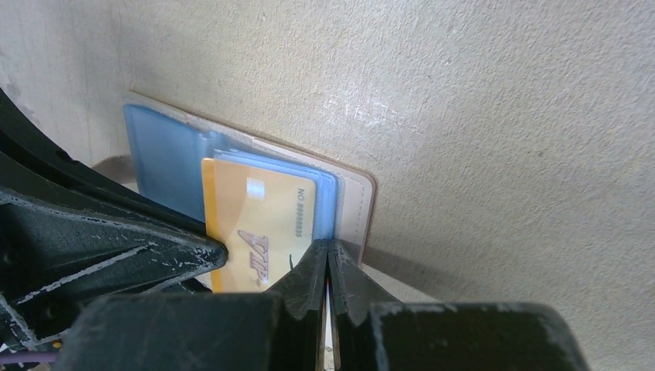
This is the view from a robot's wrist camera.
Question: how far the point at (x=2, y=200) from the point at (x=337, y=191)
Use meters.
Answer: About 0.118 meters, straight-line.

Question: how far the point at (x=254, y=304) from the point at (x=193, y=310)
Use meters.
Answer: About 0.006 meters, straight-line.

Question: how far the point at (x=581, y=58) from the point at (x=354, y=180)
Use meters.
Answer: About 0.078 meters, straight-line.

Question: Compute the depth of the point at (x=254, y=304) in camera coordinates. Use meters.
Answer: I'd say 0.032 meters.

